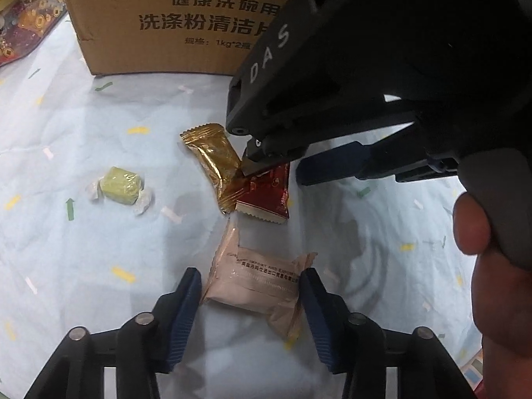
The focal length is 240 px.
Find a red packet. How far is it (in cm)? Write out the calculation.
Pixel: (267, 197)
Opposite edges: (243, 193), (288, 194)
Size in pixels = sqrt((288 - 243)**2 + (194 - 193)**2) = 45 px
Actual size ~ 2.7 cm
Distance = focal length * actual size / size in pixels = 240 * 2.7 / 45 = 14.4 cm
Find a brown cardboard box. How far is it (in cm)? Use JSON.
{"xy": [191, 10], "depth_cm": 10.3}
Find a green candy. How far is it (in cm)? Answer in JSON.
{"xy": [119, 192], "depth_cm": 12.7}
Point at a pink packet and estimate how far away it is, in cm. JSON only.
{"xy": [257, 283], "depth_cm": 11.4}
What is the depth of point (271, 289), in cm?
11.5
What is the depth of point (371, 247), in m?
0.162
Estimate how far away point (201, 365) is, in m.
0.121
